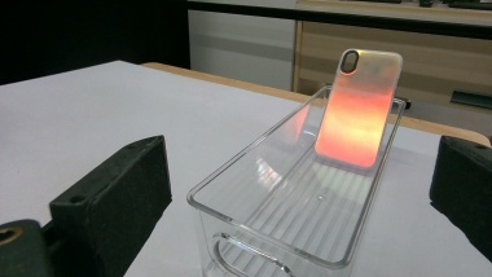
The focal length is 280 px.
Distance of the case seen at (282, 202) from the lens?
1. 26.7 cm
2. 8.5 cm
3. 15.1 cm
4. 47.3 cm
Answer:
1
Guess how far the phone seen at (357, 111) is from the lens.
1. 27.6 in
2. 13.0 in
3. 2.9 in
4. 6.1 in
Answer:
2
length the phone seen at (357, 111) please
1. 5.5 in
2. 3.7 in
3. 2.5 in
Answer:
1
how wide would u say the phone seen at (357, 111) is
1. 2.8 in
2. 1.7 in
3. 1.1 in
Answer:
1
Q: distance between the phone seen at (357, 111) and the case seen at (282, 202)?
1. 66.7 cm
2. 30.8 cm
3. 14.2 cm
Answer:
3
